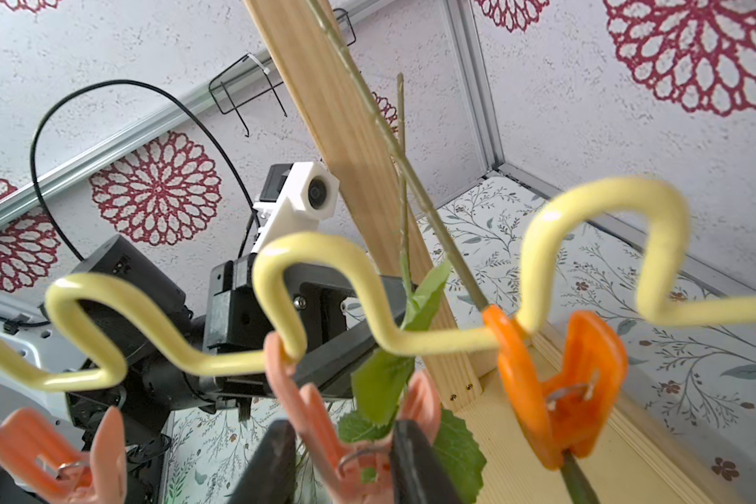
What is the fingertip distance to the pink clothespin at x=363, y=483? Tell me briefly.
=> About 0.7 inches straight-line.
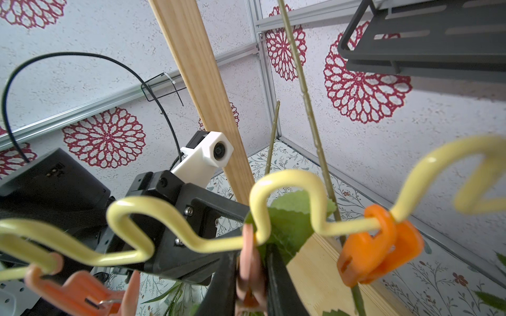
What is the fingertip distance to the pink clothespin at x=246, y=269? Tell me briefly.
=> About 0.7 inches straight-line.
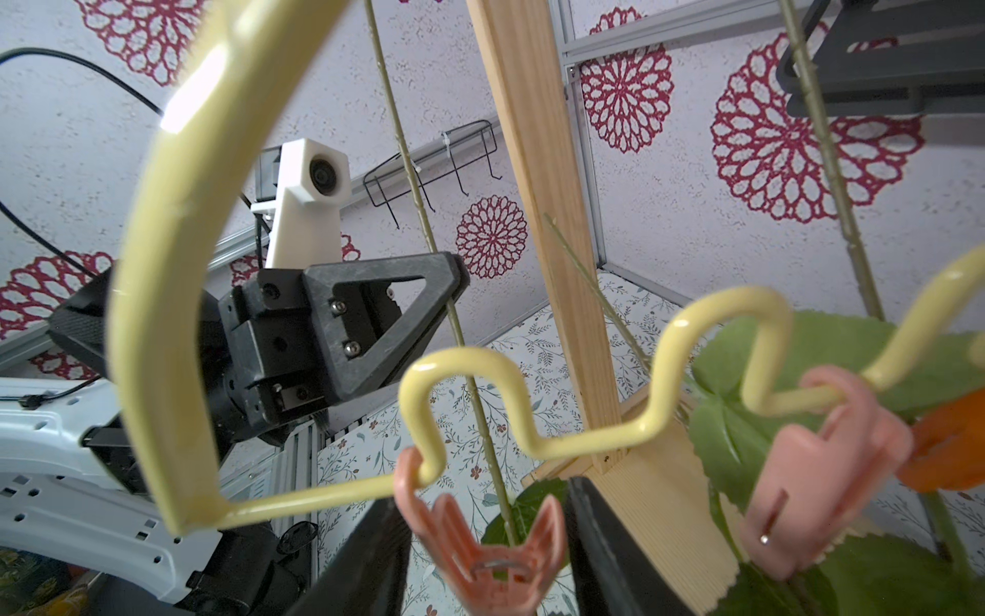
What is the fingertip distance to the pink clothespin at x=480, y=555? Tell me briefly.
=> About 0.5 inches straight-line.
